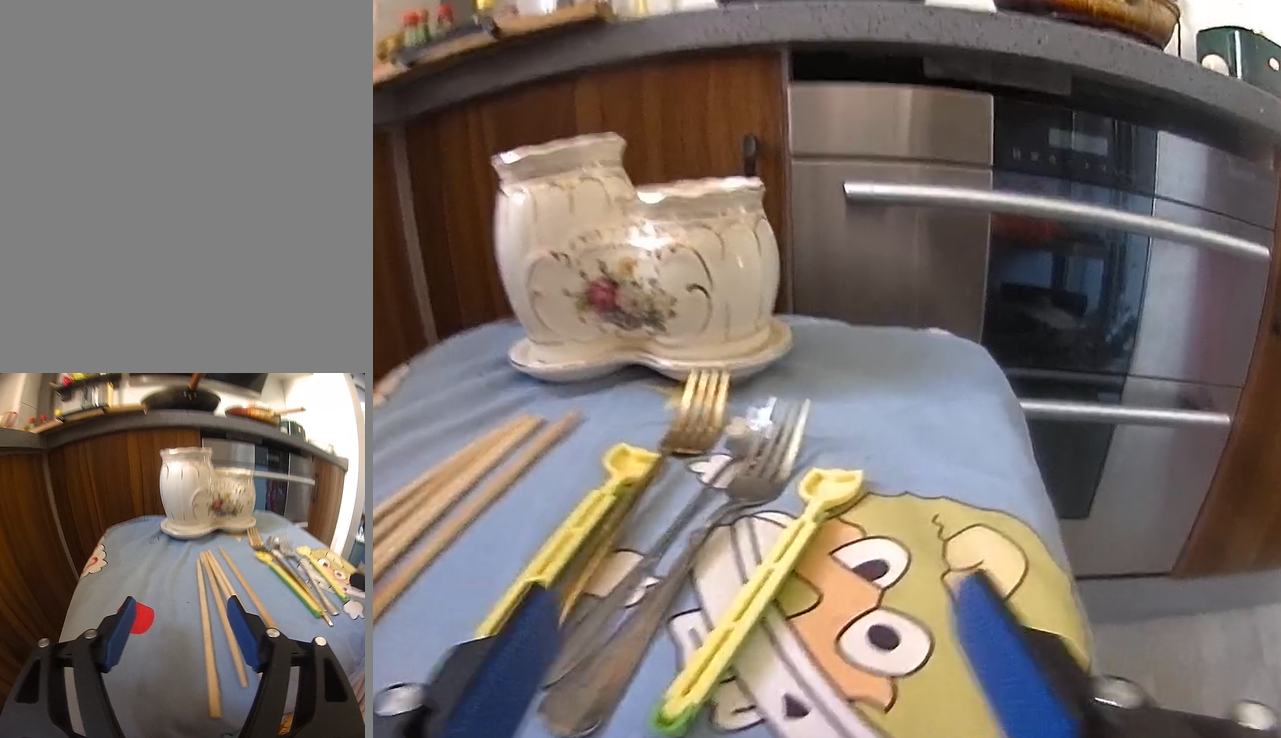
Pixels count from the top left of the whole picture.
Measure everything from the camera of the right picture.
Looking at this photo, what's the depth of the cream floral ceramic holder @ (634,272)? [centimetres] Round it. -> I'd say 28 cm.
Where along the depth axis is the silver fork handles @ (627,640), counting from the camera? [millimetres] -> Around 145 mm.
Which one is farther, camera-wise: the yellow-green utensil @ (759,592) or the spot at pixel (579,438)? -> The farther one is the spot at pixel (579,438).
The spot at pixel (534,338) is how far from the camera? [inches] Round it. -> That's 12 in.
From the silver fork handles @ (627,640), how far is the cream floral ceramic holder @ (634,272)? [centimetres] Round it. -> 20 cm
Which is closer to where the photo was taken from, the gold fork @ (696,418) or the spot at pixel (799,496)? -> It looks like the spot at pixel (799,496) is nearer.
